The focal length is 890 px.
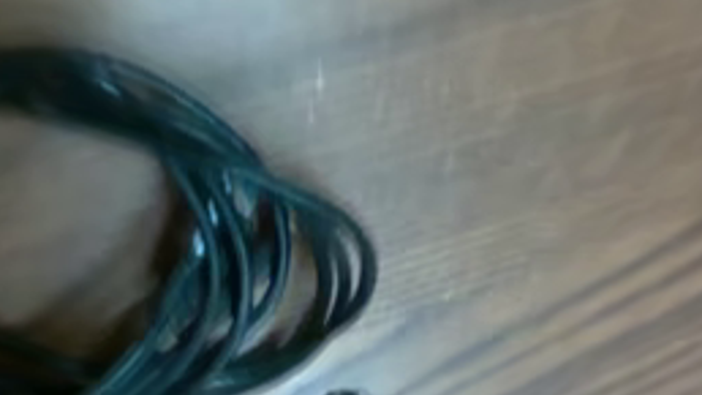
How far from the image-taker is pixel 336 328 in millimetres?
281

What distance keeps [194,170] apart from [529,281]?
0.12 meters

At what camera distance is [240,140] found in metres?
0.26

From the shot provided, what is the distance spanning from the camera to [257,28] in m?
0.25

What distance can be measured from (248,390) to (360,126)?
88 millimetres

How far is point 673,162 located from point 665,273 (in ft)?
0.12

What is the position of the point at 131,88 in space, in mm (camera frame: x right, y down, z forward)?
(-62, -31, 244)

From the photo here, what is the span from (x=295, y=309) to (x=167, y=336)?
0.04 m

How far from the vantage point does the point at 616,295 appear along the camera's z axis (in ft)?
1.01

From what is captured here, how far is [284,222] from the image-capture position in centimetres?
26.5

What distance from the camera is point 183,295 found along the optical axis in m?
0.26

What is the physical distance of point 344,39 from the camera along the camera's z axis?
0.850 feet

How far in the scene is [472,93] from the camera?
0.903 ft

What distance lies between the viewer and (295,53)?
0.26 m

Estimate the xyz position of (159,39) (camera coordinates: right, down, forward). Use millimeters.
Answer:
(-54, -44, 243)

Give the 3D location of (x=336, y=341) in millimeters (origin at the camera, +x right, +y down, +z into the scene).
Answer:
(-6, 45, 283)

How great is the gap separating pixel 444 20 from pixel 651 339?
0.13m

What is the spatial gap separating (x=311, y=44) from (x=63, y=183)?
82 mm
